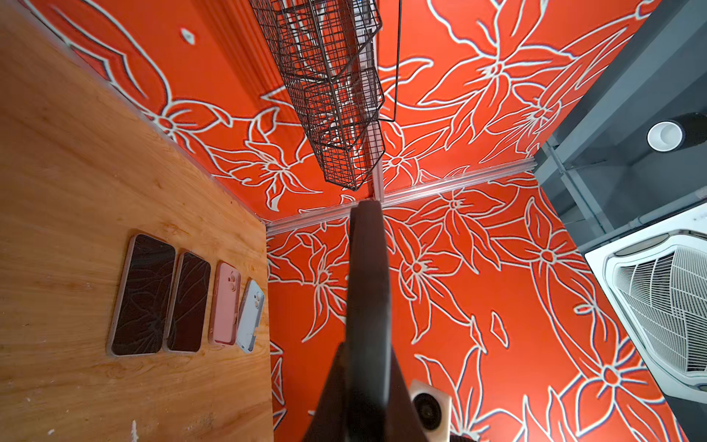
Query: Quick one: is the dark phone near (x=187, y=309) under 77mm wide? (yes/no)
Result: Yes.
Query: How far does the dark phone near (x=187, y=309) lie from the point of view of this shot? Roughly is fine.
Result: 409mm.
